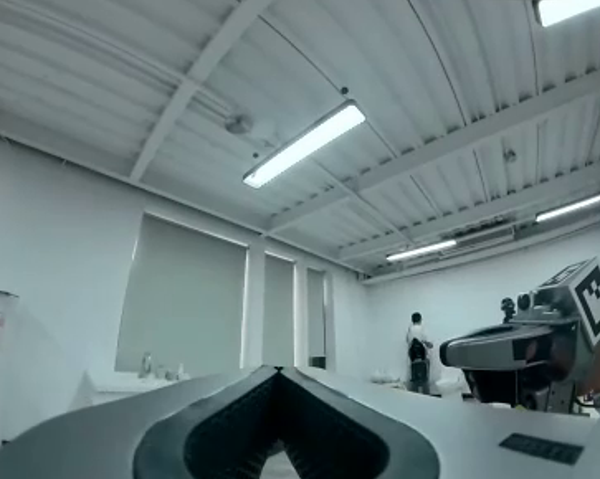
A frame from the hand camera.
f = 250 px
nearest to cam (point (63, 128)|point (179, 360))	point (63, 128)
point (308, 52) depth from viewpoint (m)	1.5
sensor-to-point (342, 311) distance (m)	5.0
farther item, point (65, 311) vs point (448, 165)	point (448, 165)
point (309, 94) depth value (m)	1.8
